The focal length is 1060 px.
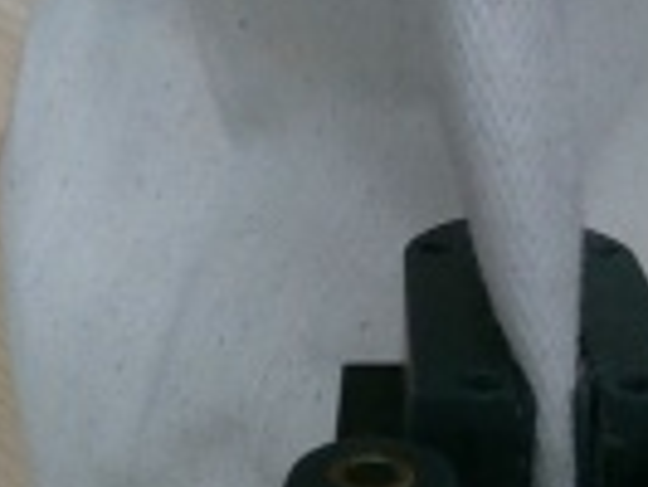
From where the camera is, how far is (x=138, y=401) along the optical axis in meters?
0.169

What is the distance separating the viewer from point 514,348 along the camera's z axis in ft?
0.278

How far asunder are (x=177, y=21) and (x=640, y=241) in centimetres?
8.5

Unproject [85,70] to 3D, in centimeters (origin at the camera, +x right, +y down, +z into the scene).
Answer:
(-4.0, -2.9, 18.2)

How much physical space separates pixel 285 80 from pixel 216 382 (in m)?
0.050

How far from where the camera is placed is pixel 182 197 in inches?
6.94

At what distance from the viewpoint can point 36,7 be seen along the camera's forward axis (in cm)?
18.7

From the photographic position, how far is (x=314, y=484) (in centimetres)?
7.0

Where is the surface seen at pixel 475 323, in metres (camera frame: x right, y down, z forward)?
(0.013, 0.007, 0.088)

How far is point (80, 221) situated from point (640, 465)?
0.395 feet

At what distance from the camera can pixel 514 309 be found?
8.5cm

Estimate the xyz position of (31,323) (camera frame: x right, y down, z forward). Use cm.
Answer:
(-4.6, 1.3, 17.5)

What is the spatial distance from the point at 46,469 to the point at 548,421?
111 mm

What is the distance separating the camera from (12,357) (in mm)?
177

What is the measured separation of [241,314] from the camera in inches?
6.65

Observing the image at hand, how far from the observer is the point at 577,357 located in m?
0.084

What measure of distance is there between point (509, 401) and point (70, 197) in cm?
11.6
